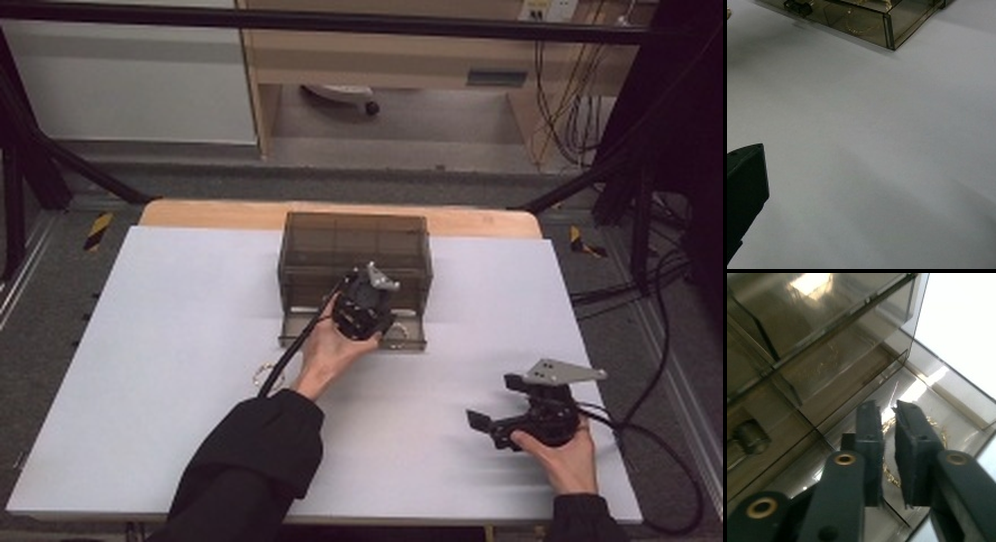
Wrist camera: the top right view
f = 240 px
Which is farther out, the point at column 792, row 169 or the point at column 943, row 183? point at column 792, row 169
Compute the norm of the vector from the point at column 732, row 87 to the point at column 940, row 74. I need it in m. No need to be exact. 0.17
Depth-wise, which is further back, the point at column 771, row 21 or the point at column 732, row 87? point at column 771, row 21
Based on this photo, what's the distance between the point at column 771, row 21 and the point at column 960, row 188? I need it in m. No need to be exact. 0.25
Give an estimate of the distance between the point at column 810, row 224 and the point at column 792, row 169. I need it in m. No need to be exact. 0.04
What's the depth of the point at column 940, row 74 in this frame? I need it in m. No need to be exact. 0.17
Tell me the distance from the camera to the point at column 960, row 188. I need it in m. No need to be exact. 0.12
The point at column 810, row 224 is how far from the camera? I need it in m. No need to be exact. 0.12
